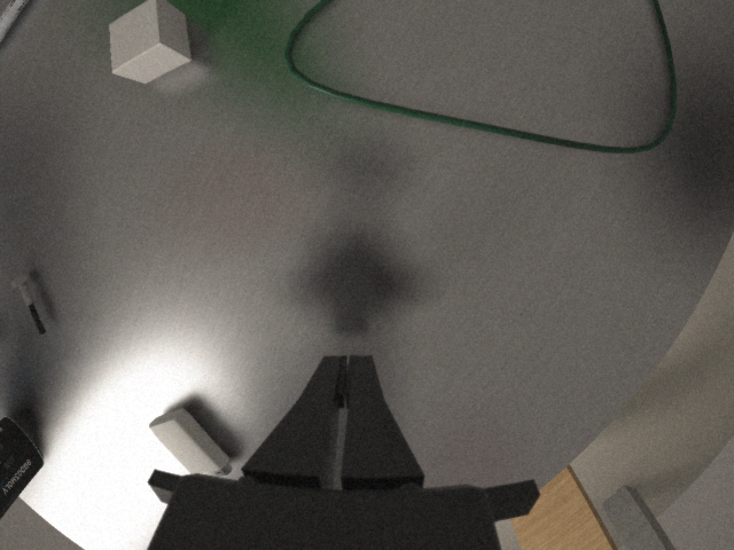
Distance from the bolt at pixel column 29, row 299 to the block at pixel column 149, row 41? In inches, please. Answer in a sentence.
Measured in 3D, the distance from the block at pixel column 149, row 41 to the bolt at pixel column 29, row 299 is 6.6 in.

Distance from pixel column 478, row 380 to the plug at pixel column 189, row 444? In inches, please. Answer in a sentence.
Measured in 3D, the distance from the plug at pixel column 189, row 444 to pixel column 478, row 380 is 6.2 in.

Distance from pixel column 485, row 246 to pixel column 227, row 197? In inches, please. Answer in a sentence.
Measured in 3D, the distance from pixel column 227, row 197 to pixel column 485, row 246 is 4.2 in.

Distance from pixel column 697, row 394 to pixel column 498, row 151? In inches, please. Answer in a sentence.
Measured in 3D, the distance from pixel column 498, row 151 to pixel column 697, row 394 is 101.8 in.

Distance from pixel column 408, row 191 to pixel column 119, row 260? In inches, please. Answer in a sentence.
Measured in 3D, the distance from pixel column 119, row 260 to pixel column 408, row 191 is 5.4 in.

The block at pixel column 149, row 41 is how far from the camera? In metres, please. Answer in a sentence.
The block at pixel column 149, row 41 sits 0.081 m from the camera.

